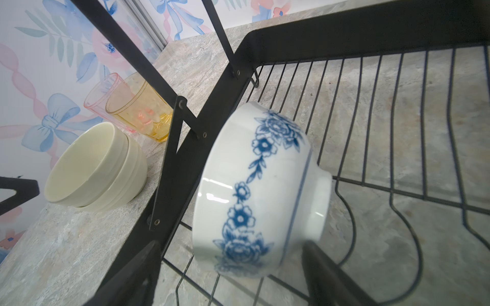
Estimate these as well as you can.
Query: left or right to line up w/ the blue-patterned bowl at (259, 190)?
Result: Right.
